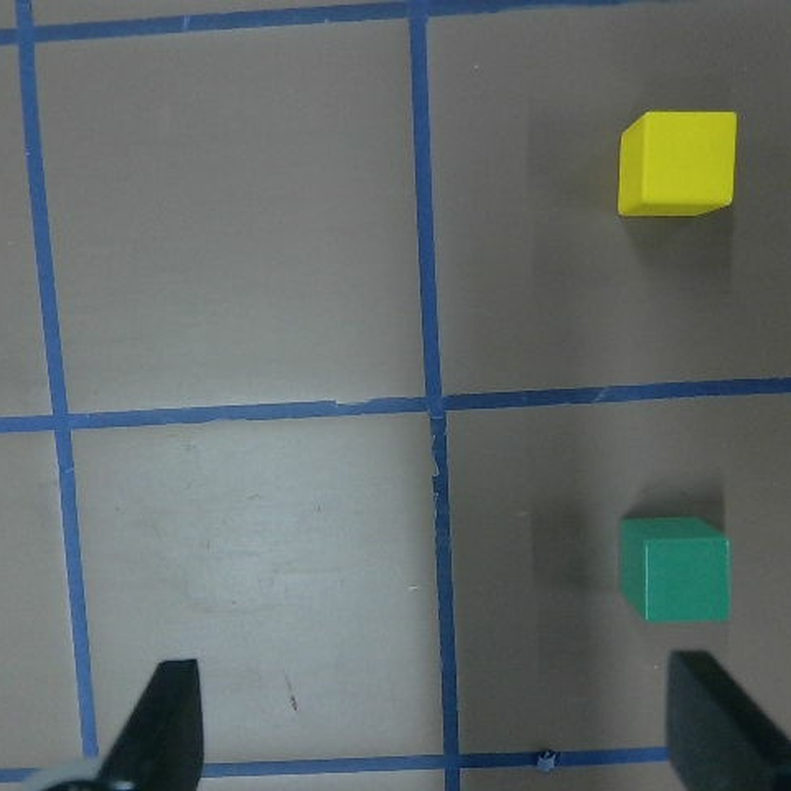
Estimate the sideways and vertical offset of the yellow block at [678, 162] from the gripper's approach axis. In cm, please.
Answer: Go 15.4 centimetres to the right and 15.6 centimetres up.
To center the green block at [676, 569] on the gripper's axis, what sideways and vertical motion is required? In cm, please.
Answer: To line the gripper up with the green block at [676, 569] in its own frame, it should move 16.1 centimetres to the right and 7.1 centimetres down.
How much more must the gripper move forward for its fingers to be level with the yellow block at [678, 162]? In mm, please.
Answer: Approx. 278 millimetres.
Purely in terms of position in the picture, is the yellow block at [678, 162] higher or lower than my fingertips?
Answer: The yellow block at [678, 162] is higher in the picture.
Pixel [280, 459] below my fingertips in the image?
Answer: No.
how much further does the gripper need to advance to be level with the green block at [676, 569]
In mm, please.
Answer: Approx. 271 millimetres.
